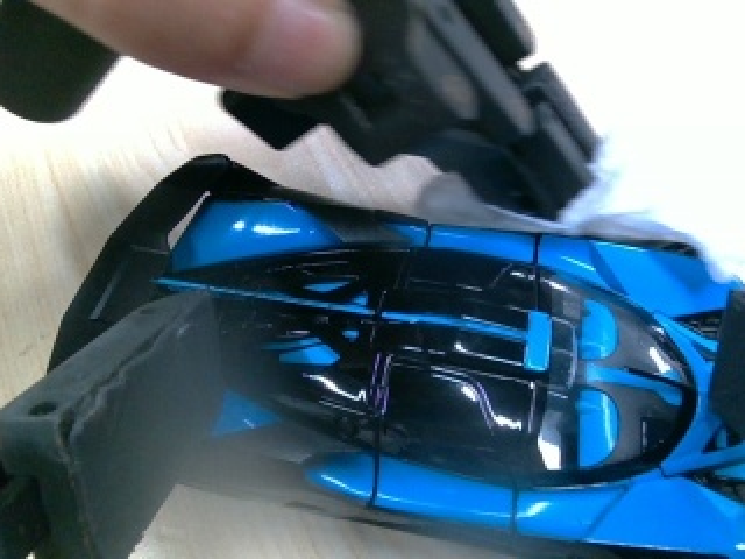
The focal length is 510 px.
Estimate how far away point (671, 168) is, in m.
0.156
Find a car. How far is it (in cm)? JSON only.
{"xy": [462, 366], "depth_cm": 8.8}
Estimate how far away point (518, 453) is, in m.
0.087
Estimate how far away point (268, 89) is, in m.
0.068
